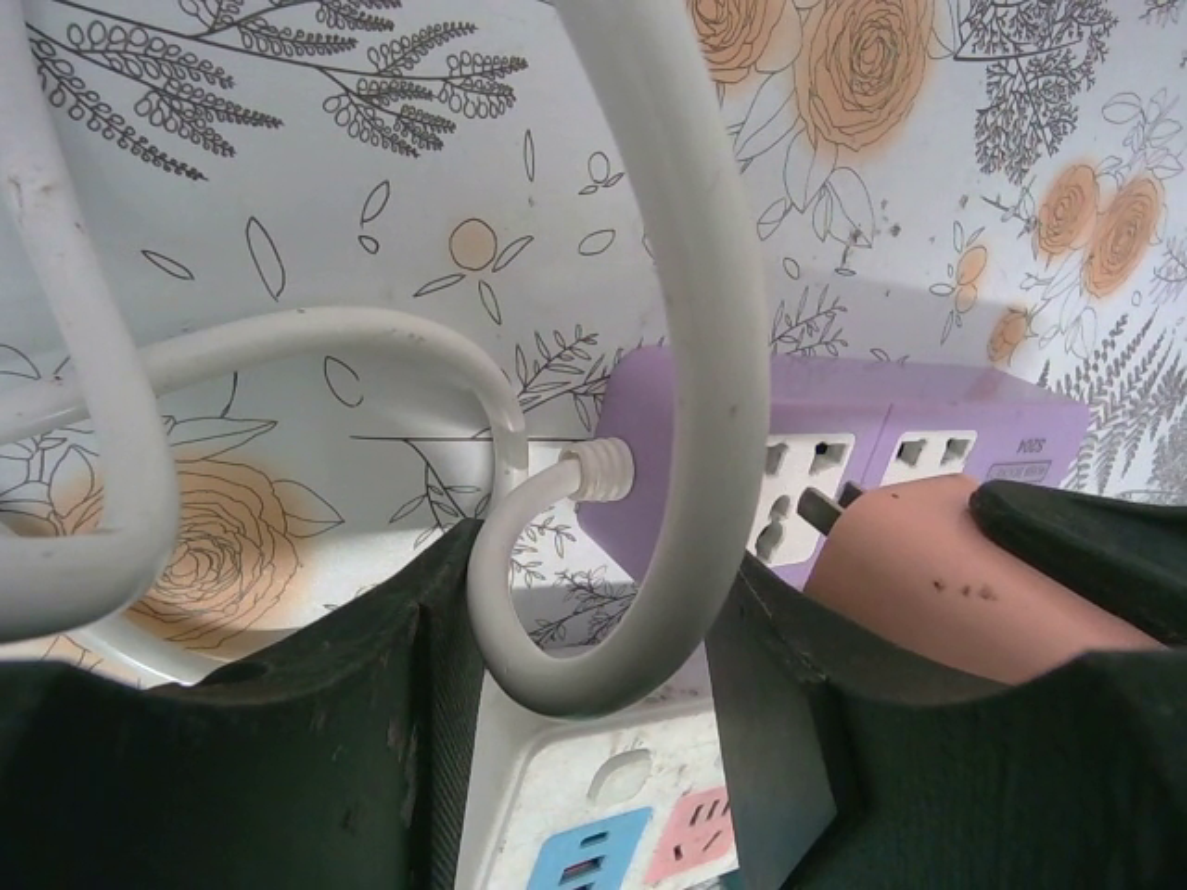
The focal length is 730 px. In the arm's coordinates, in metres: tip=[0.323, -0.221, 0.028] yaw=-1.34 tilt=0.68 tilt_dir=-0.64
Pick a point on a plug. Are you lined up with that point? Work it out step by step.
Plug: pixel (928, 577)
Spot straight below the gripper: (568, 516)
Gap right in the image ≈ 0.020 m
Gap up in the image ≈ 0.019 m, ignoring height (the point only appears below the landing spot because of the viewpoint)
Image right, in the arm's axes = (cos(yaw), sin(yaw)) = (cos(-1.34), sin(-1.34)) = (0.229, -0.973)
Image up, in the arm's axes = (-sin(yaw), cos(yaw)) = (0.973, 0.229)
Move = gap right × image right + gap up × image up = 0.020 × (0.229, -0.973) + 0.019 × (0.973, 0.229) = (0.023, -0.015) m
Goal = tip + move = (0.323, -0.221) + (0.023, -0.015) = (0.346, -0.236) m
Distance to move = √(0.023² + (-0.015)²) = 0.027 m
Lined up (within 0.02 m)? 0.027 ≥ 0.02, so no
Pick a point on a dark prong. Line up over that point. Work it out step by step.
Dark prong: pixel (816, 507)
Spot straight below the gripper: (568, 516)
Gap right in the image ≈ 0.039 m
Gap up in the image ≈ 0.006 m
Image right, in the arm's axes = (cos(yaw), sin(yaw)) = (cos(-1.34), sin(-1.34)) = (0.229, -0.973)
Image up, in the arm's axes = (-sin(yaw), cos(yaw)) = (0.973, 0.229)
Move = gap right × image right + gap up × image up = 0.039 × (0.229, -0.973) + 0.006 × (0.973, 0.229) = (0.015, -0.037) m
Goal = tip + move = (0.323, -0.221) + (0.015, -0.037) = (0.338, -0.258) m
Distance to move = √(0.015² + (-0.037)²) = 0.040 m
Lined up to begin with (within 0.02 m)? 0.040 ≥ 0.02, so no
